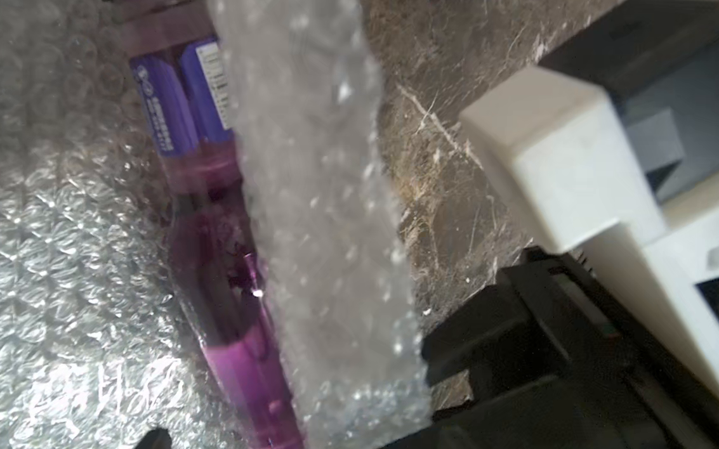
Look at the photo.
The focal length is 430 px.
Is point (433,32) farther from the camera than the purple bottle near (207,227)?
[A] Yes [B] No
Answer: [A]
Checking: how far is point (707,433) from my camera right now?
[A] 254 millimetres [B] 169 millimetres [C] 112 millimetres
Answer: [C]
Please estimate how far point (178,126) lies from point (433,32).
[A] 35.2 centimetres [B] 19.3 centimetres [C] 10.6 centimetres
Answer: [B]
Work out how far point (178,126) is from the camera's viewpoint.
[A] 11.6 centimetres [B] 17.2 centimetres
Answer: [A]
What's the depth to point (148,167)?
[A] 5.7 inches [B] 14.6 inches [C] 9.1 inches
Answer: [A]
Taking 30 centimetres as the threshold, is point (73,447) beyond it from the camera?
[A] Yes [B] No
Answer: [B]
